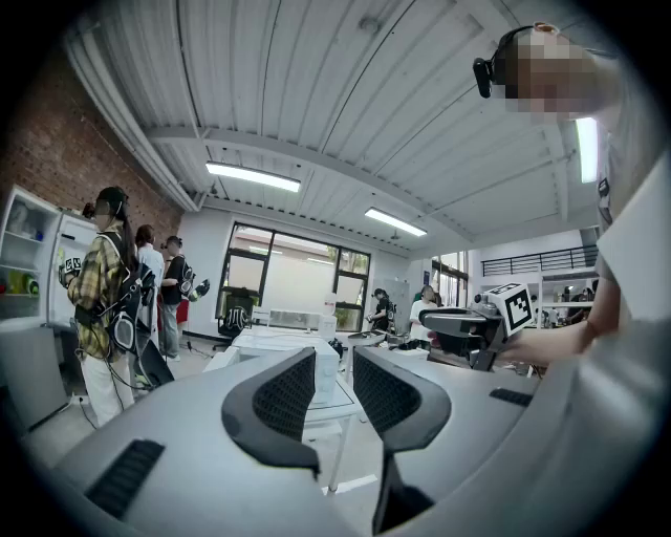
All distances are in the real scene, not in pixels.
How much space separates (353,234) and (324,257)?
0.965 m

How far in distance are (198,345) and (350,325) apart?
3616 mm

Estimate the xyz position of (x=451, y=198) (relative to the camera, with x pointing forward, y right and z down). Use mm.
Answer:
(2029, 1812, -1109)

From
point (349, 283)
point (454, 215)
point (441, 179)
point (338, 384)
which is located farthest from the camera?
point (349, 283)

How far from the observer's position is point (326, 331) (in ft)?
10.758

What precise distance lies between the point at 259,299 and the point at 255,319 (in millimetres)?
464

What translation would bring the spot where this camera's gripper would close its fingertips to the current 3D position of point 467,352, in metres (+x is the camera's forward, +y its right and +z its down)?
(0.118, 0.241, 0.105)

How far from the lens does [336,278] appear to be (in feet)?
13.544

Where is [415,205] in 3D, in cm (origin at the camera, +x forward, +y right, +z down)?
(221.1, 125.1, -100.7)

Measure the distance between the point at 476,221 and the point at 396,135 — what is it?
239.4cm

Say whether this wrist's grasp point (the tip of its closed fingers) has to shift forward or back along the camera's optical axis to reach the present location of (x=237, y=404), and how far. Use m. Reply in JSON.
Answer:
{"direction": "back", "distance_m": 0.054}

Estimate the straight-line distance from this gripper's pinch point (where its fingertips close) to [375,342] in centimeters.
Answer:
182.8

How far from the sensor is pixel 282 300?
11.895 ft

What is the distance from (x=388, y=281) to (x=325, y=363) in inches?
138.73

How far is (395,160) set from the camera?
64.28 inches

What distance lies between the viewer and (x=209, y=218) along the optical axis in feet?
9.517

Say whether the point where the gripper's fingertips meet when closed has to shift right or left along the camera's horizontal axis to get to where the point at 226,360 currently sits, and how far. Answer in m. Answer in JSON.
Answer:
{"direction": "left", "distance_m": 0.366}

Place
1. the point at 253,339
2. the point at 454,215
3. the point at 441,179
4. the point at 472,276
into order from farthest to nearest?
the point at 472,276 → the point at 454,215 → the point at 441,179 → the point at 253,339

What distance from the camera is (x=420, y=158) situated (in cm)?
150.5

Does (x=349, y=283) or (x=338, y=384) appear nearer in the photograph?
(x=338, y=384)

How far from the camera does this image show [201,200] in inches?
102.51

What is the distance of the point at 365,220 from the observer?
10.837 ft

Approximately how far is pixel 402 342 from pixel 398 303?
236.3 centimetres

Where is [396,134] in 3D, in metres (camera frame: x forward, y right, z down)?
(1.281, 0.635, -1.395)

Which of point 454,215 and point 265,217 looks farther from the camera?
point 265,217

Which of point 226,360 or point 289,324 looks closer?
point 226,360

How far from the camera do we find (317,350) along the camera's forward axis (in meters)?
0.684
